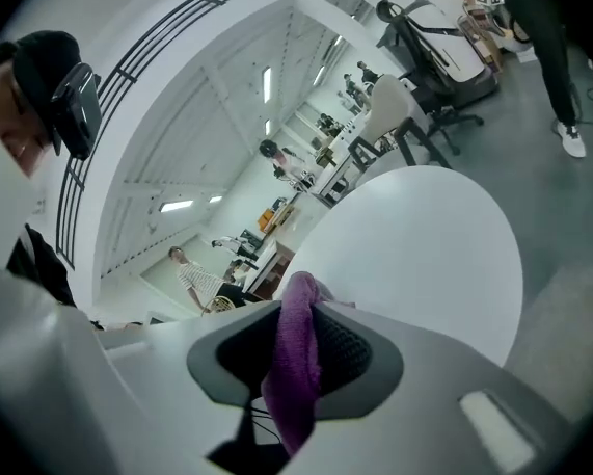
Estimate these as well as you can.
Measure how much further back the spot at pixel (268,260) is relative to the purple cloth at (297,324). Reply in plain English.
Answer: Subtracting the depth of the purple cloth at (297,324) from that of the spot at pixel (268,260) gives 150 centimetres.
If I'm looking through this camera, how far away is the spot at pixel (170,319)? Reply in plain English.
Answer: Measured from the camera, the spot at pixel (170,319) is 260 centimetres away.
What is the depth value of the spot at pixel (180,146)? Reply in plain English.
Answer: Along the camera's viewing axis, the spot at pixel (180,146) is 215 centimetres out.
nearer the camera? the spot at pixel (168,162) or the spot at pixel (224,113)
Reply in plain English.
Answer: In the depth comparison of the spot at pixel (168,162) and the spot at pixel (224,113), the closer one is the spot at pixel (168,162).
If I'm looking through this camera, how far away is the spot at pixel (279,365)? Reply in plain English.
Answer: The spot at pixel (279,365) has a depth from the camera of 8 centimetres.
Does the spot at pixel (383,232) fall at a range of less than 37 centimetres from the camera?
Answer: yes
